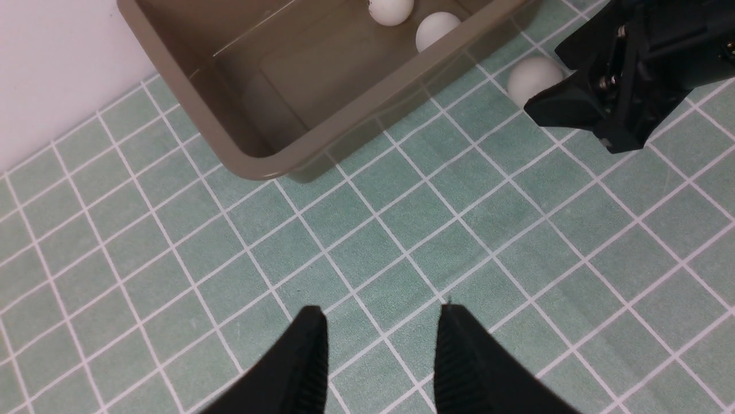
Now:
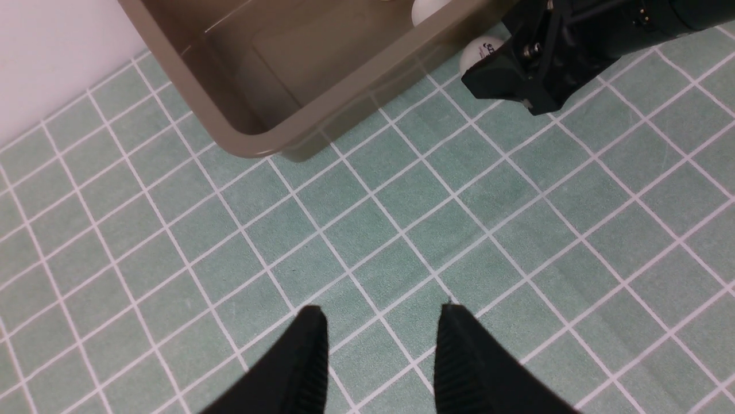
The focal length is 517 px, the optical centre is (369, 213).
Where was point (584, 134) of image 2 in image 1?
[586, 157]
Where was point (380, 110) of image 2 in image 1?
[385, 133]
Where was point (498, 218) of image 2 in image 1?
[501, 240]
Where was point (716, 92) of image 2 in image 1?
[717, 116]
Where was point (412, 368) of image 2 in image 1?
[417, 390]
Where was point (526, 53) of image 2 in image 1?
moved
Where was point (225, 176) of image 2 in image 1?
[231, 197]
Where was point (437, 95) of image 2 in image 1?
[440, 118]
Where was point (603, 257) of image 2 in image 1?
[606, 279]
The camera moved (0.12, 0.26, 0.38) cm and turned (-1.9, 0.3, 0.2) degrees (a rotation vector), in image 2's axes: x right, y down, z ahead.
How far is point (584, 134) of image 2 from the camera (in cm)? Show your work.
Match in image 1: (586, 157)
Lens distortion: small
Without the rotation = (586, 157) rotated by (1.9, -0.3, -0.2) degrees = (583, 139)
Disparity in y = 139 - 134 = 5 px, too small to triangulate
Depth ~ 38.6 cm
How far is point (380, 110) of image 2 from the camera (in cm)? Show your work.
Match in image 1: (385, 133)
Lens distortion: small
Without the rotation = (385, 133) rotated by (1.9, -0.3, -0.2) degrees = (382, 115)
Disparity in y = 115 - 110 = 5 px, too small to triangulate
Depth ~ 41.9 cm
